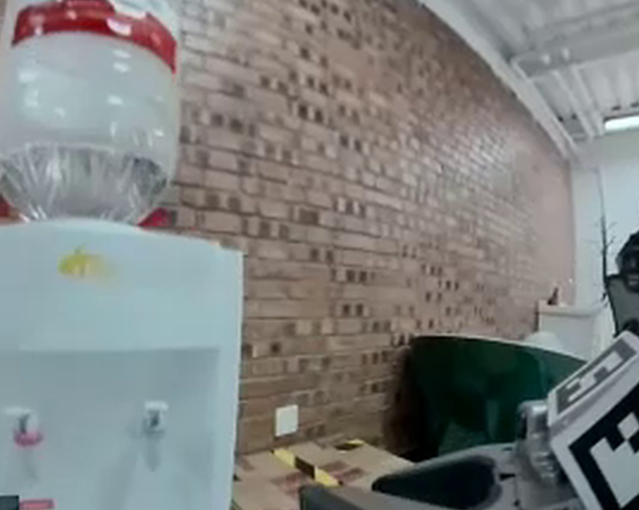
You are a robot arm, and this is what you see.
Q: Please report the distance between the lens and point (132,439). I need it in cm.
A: Roughly 27.1 centimetres.
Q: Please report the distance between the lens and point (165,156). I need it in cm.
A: Maybe 39.6 centimetres.
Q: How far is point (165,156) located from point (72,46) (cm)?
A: 16.0 centimetres
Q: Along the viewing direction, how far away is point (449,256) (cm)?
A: It's roughly 188.7 centimetres from the lens.
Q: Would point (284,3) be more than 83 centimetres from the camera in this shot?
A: Yes.
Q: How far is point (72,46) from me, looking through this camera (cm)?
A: Close to 29.3 centimetres.
